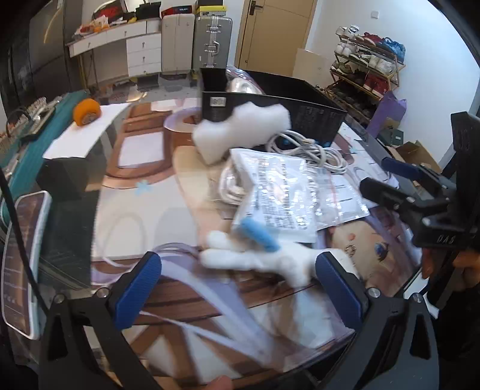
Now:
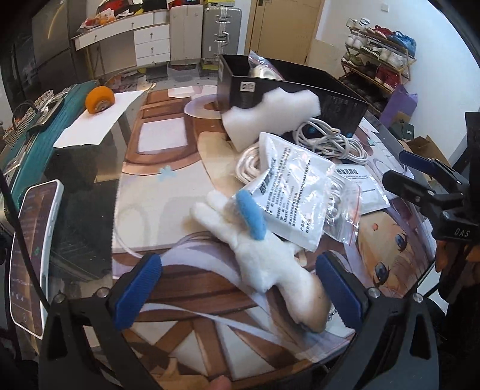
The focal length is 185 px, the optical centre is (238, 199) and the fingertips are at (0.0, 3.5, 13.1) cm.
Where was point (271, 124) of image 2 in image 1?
[240, 138]
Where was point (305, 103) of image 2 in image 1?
[275, 117]
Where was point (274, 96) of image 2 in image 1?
[243, 111]
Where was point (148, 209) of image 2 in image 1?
[124, 221]
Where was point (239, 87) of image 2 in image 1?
[210, 103]
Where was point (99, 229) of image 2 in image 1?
[81, 239]
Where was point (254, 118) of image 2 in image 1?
[223, 133]
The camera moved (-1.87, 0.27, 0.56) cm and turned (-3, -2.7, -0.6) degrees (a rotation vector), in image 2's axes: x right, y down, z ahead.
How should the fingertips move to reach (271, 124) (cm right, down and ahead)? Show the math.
Match in image 1: (240, 138)
Lens distortion: too large to triangulate
Depth ≈ 15.2 cm
Right of the camera ≈ 2.9 cm
Down from the camera ≈ -6.6 cm
From the fingertips = (right, down, depth) - fingertips = (2.9, -6.6, 15.2) - (0.0, 3.5, 13.1) = (2.9, -10.1, 2.1) cm
Between the fingers? no
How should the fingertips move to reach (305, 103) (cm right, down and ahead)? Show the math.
Match in image 1: (275, 117)
Lens distortion: too large to triangulate
Depth ≈ 14.3 cm
Right of the camera ≈ 6.0 cm
Down from the camera ≈ -8.6 cm
From the fingertips = (right, down, depth) - fingertips = (6.0, -8.6, 14.3) - (0.0, 3.5, 13.1) = (6.0, -12.1, 1.2) cm
Between the fingers? no
